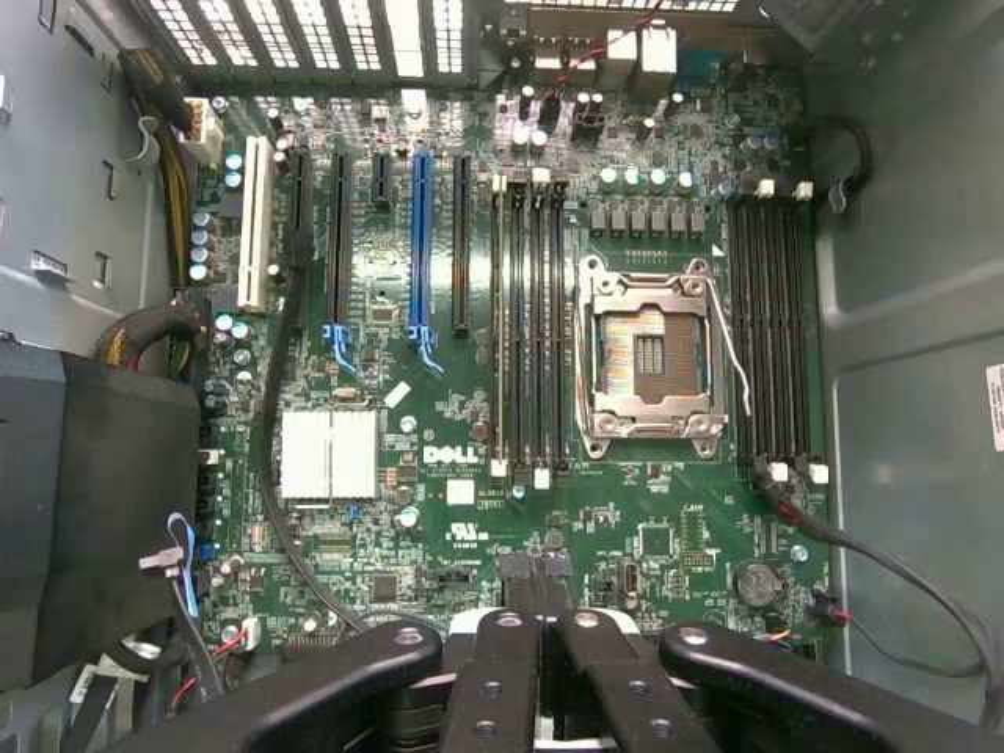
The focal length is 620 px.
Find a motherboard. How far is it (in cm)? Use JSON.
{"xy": [549, 356], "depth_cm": 31.2}
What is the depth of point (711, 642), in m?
0.10
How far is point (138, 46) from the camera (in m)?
0.27
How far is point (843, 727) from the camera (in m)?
0.08
